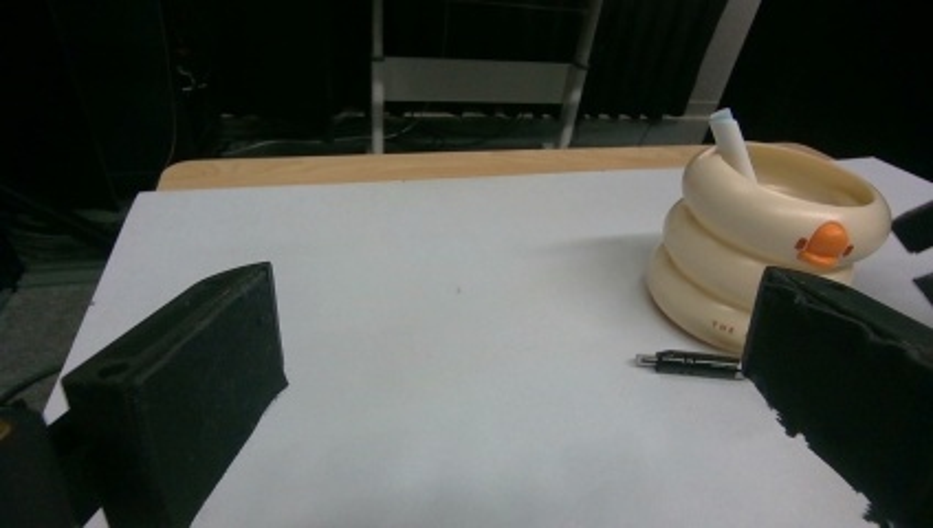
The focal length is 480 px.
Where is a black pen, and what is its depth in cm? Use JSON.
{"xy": [672, 361], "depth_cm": 26.0}
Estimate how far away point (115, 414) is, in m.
0.055
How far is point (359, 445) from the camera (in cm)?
20.9
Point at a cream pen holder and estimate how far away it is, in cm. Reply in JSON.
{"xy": [802, 221], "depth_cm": 22.6}
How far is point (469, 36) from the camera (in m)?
1.823
